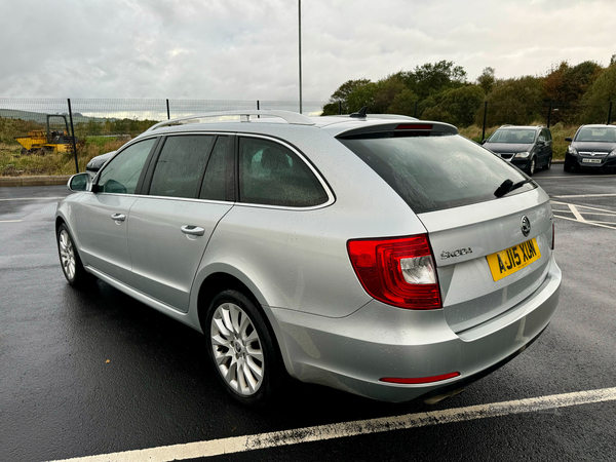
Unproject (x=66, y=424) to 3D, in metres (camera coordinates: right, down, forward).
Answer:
(-1.38, 1.10, 2.61)

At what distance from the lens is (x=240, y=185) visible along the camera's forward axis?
275cm

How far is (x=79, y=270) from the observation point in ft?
15.5

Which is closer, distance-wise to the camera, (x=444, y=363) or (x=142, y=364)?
(x=444, y=363)

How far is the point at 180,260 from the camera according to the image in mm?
2994

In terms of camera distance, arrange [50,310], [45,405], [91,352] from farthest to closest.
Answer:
[50,310] → [91,352] → [45,405]

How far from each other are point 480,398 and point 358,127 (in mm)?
1808

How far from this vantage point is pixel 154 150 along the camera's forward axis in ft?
11.7

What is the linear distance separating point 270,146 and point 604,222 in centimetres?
758

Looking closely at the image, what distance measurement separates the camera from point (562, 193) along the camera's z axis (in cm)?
1140

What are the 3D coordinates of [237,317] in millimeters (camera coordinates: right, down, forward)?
(-408, 503, 2662)

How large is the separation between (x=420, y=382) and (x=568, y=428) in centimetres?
113

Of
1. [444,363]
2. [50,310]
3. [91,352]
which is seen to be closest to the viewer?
[444,363]

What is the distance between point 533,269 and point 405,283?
101cm

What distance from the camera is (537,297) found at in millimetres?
2586

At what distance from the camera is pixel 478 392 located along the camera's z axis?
290cm

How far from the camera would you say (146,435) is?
2512 millimetres

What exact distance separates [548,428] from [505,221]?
3.89 feet

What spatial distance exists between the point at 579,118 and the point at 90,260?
3574 centimetres

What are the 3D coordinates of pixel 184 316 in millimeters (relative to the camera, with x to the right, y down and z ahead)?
(-846, 586, 3141)

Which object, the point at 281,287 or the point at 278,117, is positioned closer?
the point at 281,287

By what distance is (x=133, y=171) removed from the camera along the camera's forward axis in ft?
12.3

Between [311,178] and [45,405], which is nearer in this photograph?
[311,178]
